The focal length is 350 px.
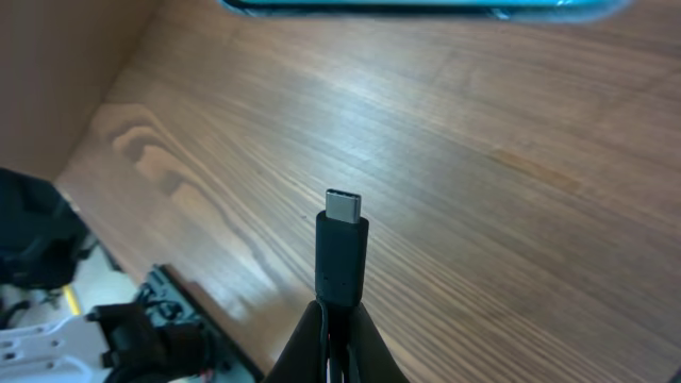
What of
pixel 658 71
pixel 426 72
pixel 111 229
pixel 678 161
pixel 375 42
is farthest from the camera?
pixel 111 229

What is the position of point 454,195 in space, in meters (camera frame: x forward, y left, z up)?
(0.376, -0.129, -0.005)

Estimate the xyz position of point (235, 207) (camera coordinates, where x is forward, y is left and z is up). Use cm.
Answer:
(49.7, 14.6, -2.5)

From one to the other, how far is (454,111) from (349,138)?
0.435ft

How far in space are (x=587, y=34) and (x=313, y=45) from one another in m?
0.345

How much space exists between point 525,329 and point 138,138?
2.188 ft

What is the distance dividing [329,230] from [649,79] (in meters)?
0.408

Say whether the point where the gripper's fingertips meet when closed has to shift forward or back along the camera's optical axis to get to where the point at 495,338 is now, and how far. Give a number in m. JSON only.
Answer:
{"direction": "forward", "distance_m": 0.232}

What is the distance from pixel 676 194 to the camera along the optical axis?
0.983 ft

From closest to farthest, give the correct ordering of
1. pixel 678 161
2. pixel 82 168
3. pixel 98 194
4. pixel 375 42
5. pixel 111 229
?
pixel 678 161
pixel 375 42
pixel 111 229
pixel 98 194
pixel 82 168

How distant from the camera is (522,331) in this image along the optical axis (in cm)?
31.9

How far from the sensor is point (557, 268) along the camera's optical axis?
321 millimetres

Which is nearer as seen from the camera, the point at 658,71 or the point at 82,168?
the point at 658,71

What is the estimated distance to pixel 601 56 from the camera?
1.156ft

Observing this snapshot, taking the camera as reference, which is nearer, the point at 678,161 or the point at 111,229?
the point at 678,161

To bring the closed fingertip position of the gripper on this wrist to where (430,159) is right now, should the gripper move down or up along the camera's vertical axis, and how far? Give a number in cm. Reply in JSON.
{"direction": "up", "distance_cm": 7.1}

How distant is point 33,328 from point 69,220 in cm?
183.8

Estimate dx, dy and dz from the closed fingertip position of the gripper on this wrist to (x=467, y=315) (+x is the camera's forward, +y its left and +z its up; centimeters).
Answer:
(24.6, -13.0, -8.9)

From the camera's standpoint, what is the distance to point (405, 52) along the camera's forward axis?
0.450 m

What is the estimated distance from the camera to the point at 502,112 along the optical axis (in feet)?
1.242

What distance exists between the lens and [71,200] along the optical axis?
26.57 inches

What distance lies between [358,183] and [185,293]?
287mm

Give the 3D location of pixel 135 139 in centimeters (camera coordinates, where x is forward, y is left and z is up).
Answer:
(63.9, 37.5, 9.5)

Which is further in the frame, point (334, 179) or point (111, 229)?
point (111, 229)

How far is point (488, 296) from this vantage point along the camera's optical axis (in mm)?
338

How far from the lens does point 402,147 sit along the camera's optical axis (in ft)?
1.363

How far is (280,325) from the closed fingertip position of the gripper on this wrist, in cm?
35.8
